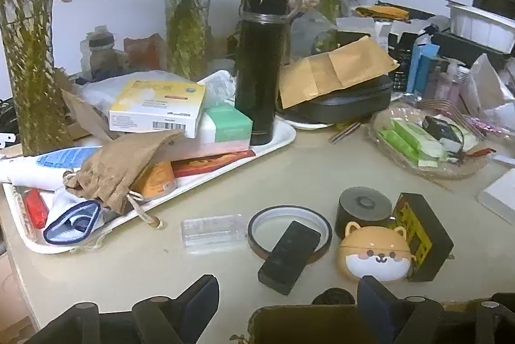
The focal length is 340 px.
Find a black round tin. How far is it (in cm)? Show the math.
Location: (363, 206)
Edges: (335, 216), (390, 200)
Apparent size = sqrt((390 - 335)^2 + (216 - 200)^2) = 57 px
Real size: about 6.4 cm
Depth = focal length * real size / apparent size = 340 * 6.4 / 57 = 38.2 cm
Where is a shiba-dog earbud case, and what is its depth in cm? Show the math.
Location: (375, 253)
Edges: (337, 249), (412, 258)
Apparent size = sqrt((412 - 337)^2 + (258 - 249)^2) = 76 px
Real size: about 7.0 cm
Depth = focal length * real size / apparent size = 340 * 7.0 / 76 = 31.3 cm
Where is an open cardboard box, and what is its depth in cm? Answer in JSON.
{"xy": [314, 338], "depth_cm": 21.7}
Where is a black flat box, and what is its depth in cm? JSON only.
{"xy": [289, 249], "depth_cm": 31.1}
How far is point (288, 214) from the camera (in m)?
0.392
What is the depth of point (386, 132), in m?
0.543
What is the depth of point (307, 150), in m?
0.526
